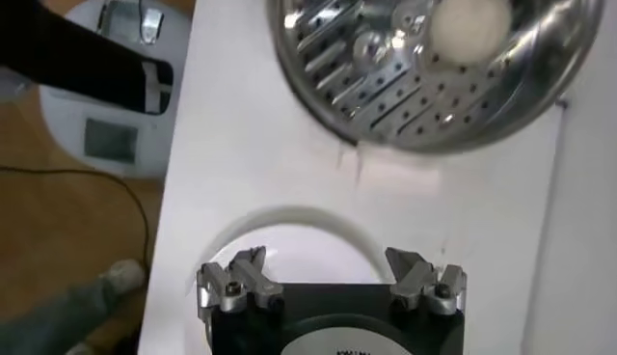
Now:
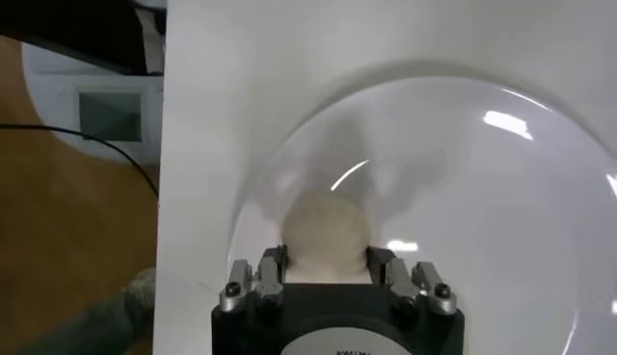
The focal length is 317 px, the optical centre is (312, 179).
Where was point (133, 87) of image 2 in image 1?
[133, 121]
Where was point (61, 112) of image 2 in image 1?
[69, 130]
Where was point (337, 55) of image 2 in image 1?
[260, 196]
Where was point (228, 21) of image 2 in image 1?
[203, 168]
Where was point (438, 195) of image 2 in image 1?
[301, 279]
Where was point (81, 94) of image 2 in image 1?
[89, 119]
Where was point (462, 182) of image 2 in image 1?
[314, 274]
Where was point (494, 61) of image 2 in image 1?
[341, 213]
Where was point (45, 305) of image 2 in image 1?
[28, 279]
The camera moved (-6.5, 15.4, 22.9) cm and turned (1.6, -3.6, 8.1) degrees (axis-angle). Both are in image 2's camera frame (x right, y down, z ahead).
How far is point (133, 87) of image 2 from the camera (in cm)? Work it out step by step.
In image 1: (133, 121)
Lens distortion: small
Without the rotation = (133, 121) rotated by (-1.6, 3.6, -8.1) degrees = (153, 155)
Disparity in y = 155 - 87 = 68 px
Pixels from centre = 155 - 179 = -24 px
Depth = (focal length * move down - pixels from centre * move ahead) / disparity = (317 * 15.4 - (-24) * 22.9) / 68 = (4881.8 - (-549.6)) / 68 = 5431.4 / 68 = 79.9 cm
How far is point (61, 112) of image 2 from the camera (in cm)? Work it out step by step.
In image 1: (69, 130)
Lens distortion: small
Without the rotation = (69, 130) rotated by (-1.6, 3.6, -8.1) degrees = (96, 173)
Disparity in y = 173 - 112 = 61 px
Pixels from centre = 173 - 179 = -6 px
Depth = (focal length * move down - pixels from centre * move ahead) / disparity = (317 * 15.4 - (-6) * 22.9) / 61 = (4881.8 - (-137.4)) / 61 = 5019.2 / 61 = 82.3 cm
